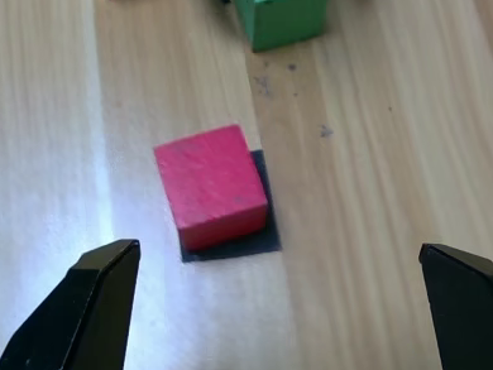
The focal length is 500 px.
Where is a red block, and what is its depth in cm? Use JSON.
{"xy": [215, 193], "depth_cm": 21.9}
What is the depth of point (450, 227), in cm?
25.7
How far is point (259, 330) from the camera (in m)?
0.239
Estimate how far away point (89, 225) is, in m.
0.253
